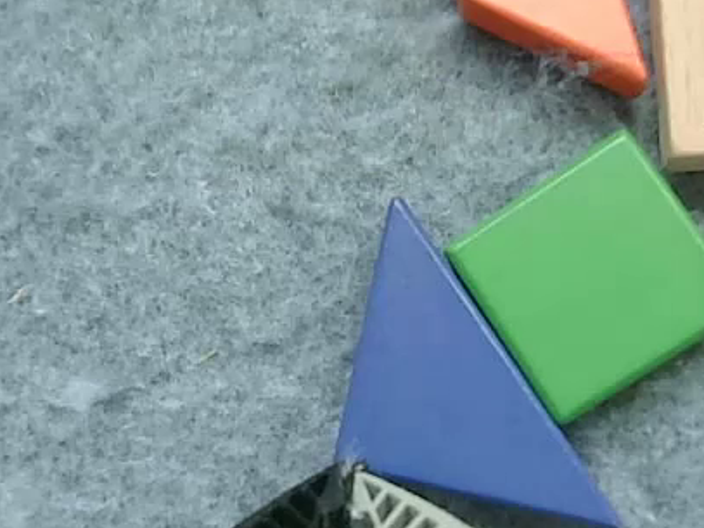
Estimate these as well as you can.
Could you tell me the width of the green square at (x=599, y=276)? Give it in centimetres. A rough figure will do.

Approximately 3 cm.

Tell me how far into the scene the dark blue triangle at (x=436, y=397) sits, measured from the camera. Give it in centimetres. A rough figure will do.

Approximately 13 cm.

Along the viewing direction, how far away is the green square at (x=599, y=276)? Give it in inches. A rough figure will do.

5 in or so.

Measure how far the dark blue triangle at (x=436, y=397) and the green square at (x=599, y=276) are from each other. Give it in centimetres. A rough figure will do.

About 3 cm, straight-line.

